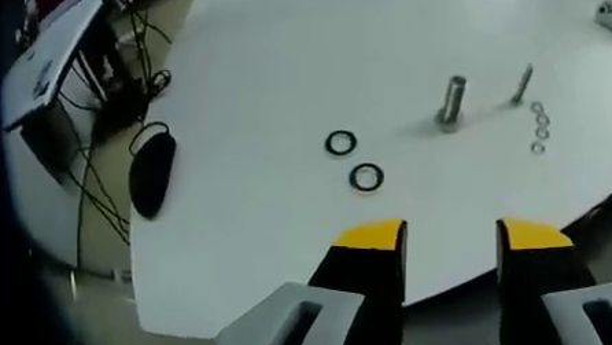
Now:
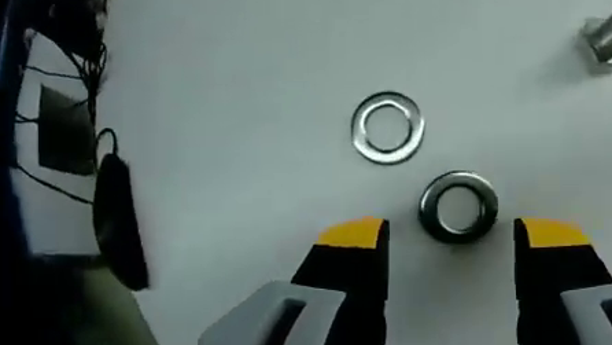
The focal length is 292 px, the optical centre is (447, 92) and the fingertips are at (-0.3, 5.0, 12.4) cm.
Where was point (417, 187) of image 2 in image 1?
[355, 178]
